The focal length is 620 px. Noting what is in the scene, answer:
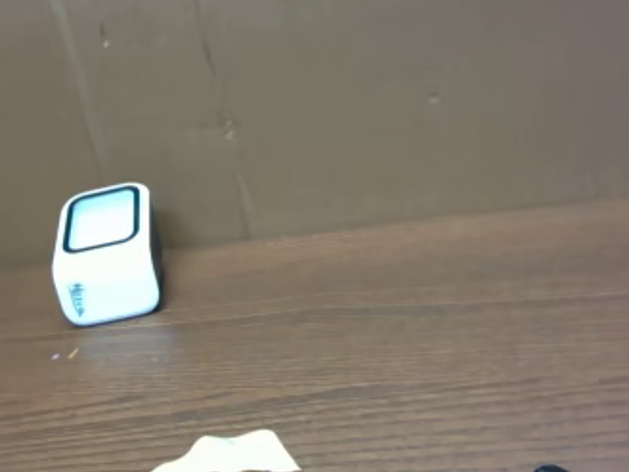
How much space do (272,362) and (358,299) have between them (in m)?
0.097

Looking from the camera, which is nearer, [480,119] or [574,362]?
[574,362]

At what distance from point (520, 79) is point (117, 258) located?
1.233 ft

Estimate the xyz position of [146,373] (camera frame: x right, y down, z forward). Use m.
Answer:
(-0.127, 0.103, 0.450)

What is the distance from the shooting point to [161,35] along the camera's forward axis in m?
0.575

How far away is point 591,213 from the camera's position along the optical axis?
57.3 centimetres

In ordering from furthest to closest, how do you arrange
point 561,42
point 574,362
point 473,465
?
1. point 561,42
2. point 574,362
3. point 473,465

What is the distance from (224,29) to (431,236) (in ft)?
0.869

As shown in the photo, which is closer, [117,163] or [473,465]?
[473,465]

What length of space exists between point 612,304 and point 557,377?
9.0cm

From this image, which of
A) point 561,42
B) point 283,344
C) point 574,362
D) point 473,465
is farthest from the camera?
point 561,42

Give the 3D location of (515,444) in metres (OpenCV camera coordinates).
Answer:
(0.104, 0.110, 0.338)

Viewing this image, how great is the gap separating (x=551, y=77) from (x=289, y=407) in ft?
1.190

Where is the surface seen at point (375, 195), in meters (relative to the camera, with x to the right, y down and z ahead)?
(0.057, -0.038, 0.619)

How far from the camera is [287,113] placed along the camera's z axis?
594 millimetres

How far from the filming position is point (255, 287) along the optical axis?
1.792ft

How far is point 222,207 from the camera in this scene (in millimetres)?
642

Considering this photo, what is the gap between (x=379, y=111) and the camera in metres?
0.585

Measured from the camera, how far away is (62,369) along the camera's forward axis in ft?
1.542

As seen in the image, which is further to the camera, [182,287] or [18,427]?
[182,287]

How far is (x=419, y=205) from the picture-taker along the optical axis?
0.619m

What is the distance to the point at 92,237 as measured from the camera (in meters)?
0.536

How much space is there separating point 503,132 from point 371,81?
0.411 ft
